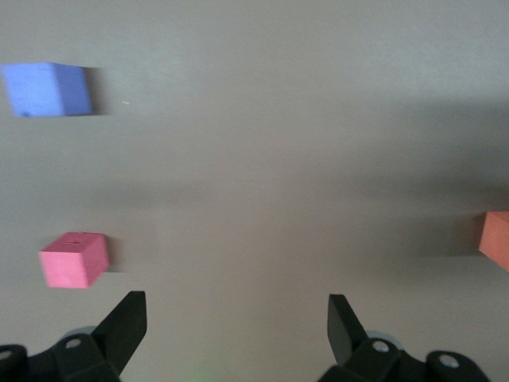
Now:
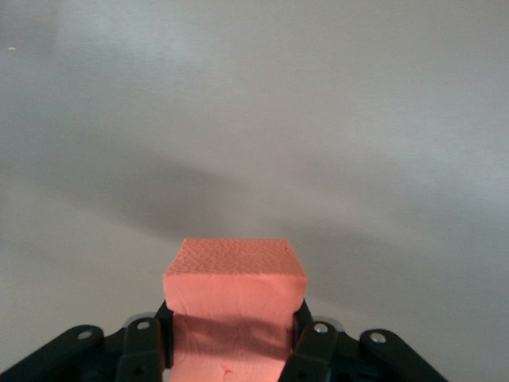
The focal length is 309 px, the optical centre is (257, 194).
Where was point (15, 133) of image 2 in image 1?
[143, 157]
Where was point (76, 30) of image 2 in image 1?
[160, 73]
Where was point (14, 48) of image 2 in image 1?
[126, 102]
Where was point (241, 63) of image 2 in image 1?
[272, 47]
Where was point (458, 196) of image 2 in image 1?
[451, 72]
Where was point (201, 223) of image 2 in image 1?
[284, 165]
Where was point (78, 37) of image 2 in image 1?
[163, 77]
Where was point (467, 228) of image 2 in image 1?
[466, 91]
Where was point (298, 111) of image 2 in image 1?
[321, 62]
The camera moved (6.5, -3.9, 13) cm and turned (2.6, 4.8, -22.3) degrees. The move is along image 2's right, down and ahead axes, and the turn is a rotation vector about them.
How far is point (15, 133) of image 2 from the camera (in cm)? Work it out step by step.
Same point in image 1: (143, 157)
Lens distortion: small
Without the rotation = (143, 157) rotated by (-2.6, -4.8, 22.3) degrees = (135, 123)
Disparity in x = 135 - 15 = 120 px
Pixels from centre = 135 - 257 = -122 px
Depth = (focal length * move right - pixels from centre * move ahead) / disparity = (309 * 6.5 - (-122) * 13) / 120 = (2008.5 - (-1586)) / 120 = 3594.5 / 120 = 30.0 cm
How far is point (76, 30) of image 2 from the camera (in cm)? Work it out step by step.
Same point in image 1: (160, 73)
Lens distortion: small
Without the rotation = (160, 73) rotated by (-2.6, -4.8, 22.3) degrees = (185, 53)
Disparity in x = 185 - 76 = 109 px
Pixels from centre = 185 - 257 = -72 px
Depth = (focal length * move right - pixels from centre * move ahead) / disparity = (309 * 6.5 - (-72) * 13) / 109 = (2008.5 - (-936)) / 109 = 2944.5 / 109 = 27.0 cm
